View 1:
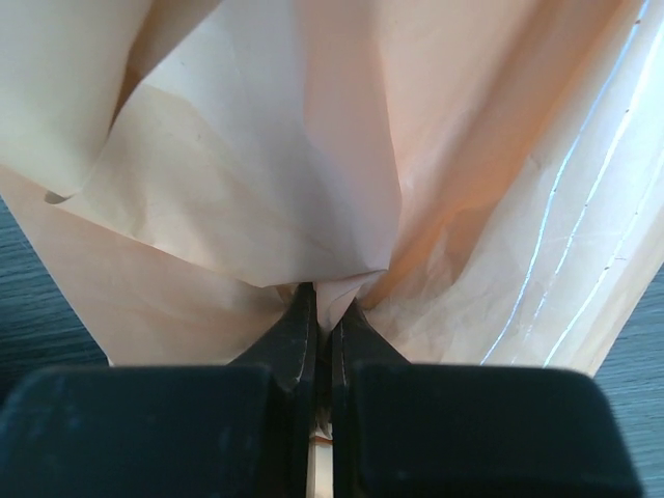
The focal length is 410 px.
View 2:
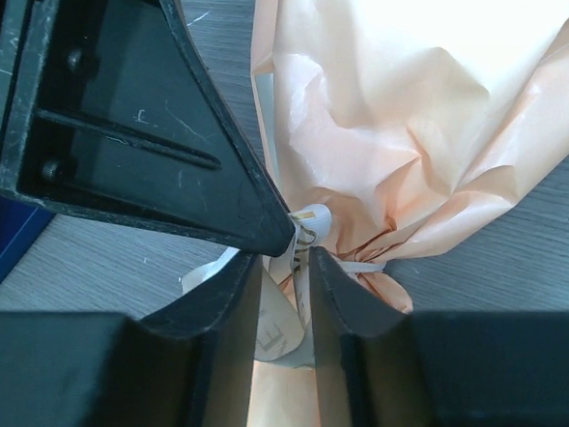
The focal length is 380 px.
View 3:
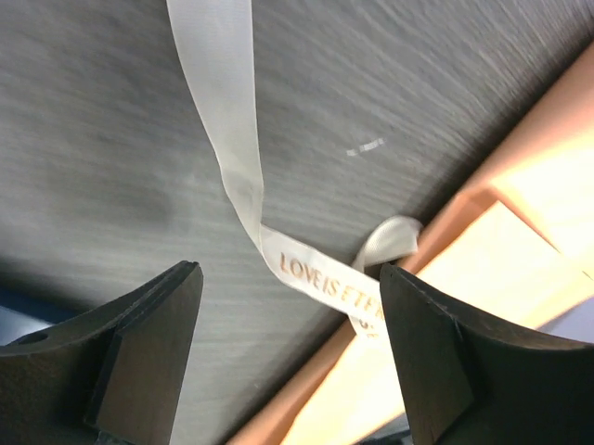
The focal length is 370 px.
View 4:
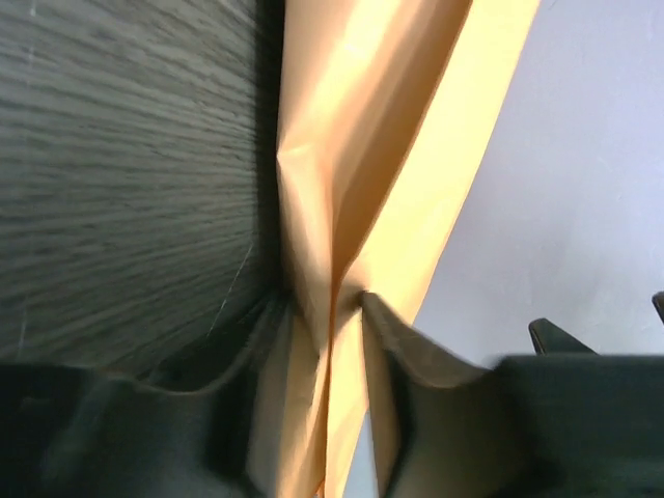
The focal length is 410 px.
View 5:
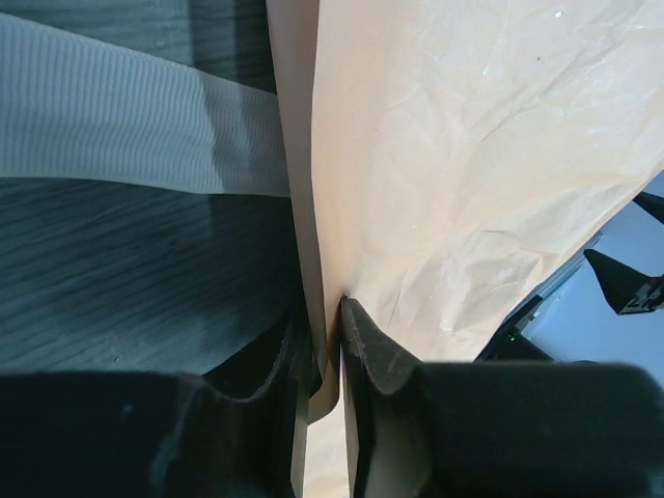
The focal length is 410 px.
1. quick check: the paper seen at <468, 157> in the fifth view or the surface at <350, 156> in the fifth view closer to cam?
surface at <350, 156> in the fifth view
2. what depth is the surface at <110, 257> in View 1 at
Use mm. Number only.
149
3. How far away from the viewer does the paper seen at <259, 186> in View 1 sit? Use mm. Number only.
127
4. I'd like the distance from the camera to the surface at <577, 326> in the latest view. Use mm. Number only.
767
